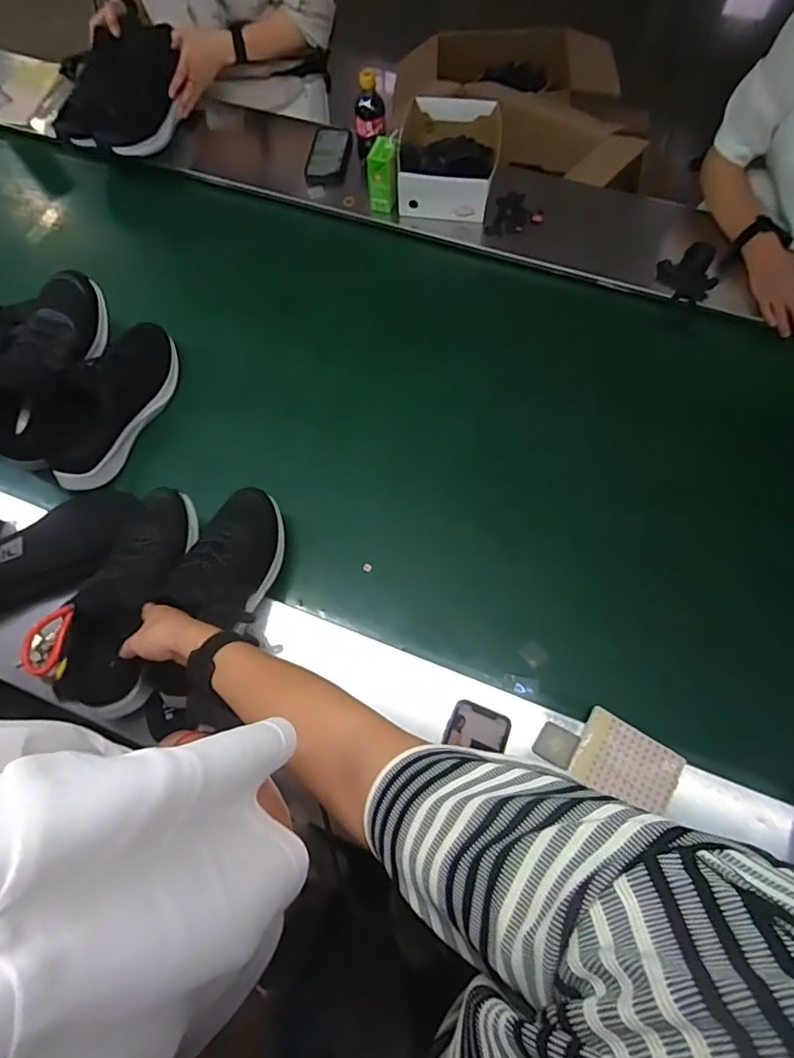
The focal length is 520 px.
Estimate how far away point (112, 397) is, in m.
0.786
